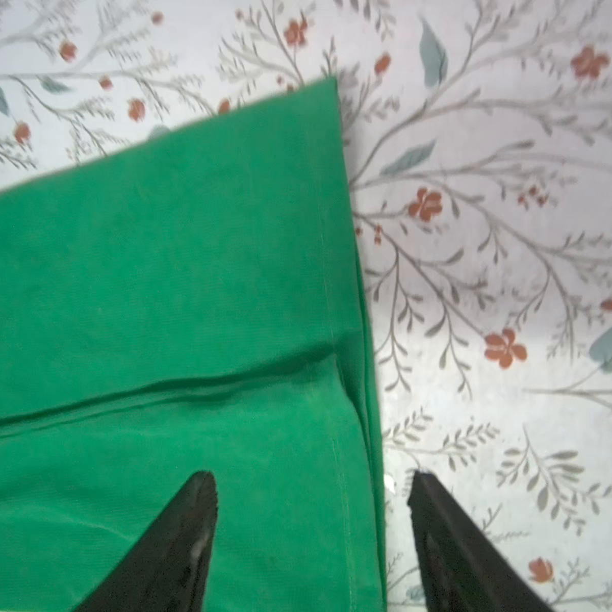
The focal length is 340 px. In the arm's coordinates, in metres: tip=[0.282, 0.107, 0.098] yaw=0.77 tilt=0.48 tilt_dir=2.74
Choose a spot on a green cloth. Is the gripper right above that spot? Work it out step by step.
Green cloth: at (104, 332)
Spot straight below the gripper: (341, 401)
Offset right in the picture ~ -0.138 m
Offset up in the picture ~ 0.029 m
Picture right, in the arm's axes = (cos(yaw), sin(yaw)) = (cos(0.77), sin(0.77)) = (0.718, 0.696)
Picture up, in the arm's axes = (-sin(yaw), cos(yaw)) = (-0.696, 0.718)
Move = offset right * picture right + offset up * picture up = -0.138 * (0.718, 0.696) + 0.029 * (-0.696, 0.718) = (-0.119, -0.075) m
Target = tip + move = (0.282, 0.107) + (-0.119, -0.075) = (0.163, 0.032) m
Distance to move = sqrt((-0.119)**2 + (-0.075)**2) = 0.141 m
Lined up (within 0.02 m)? 0.141 >= 0.02, so no
